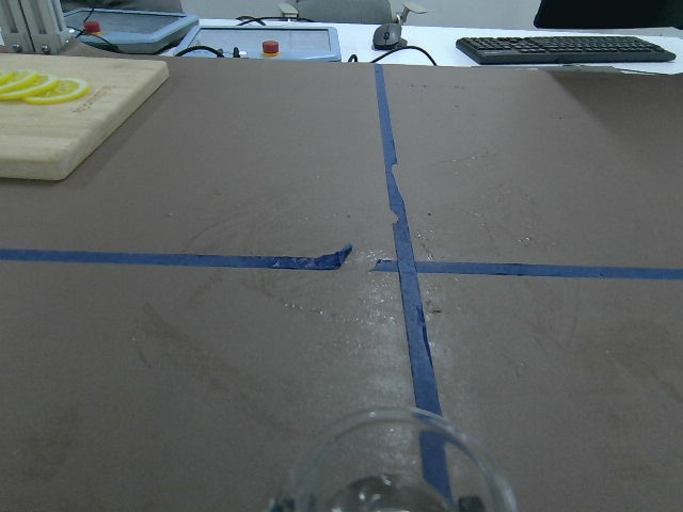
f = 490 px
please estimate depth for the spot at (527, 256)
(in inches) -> 11.9
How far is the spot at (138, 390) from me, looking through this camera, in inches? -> 8.4
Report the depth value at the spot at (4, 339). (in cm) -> 23.3
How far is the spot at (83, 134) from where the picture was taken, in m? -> 0.377
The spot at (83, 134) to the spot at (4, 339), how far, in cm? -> 19.9
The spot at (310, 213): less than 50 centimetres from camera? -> Yes.
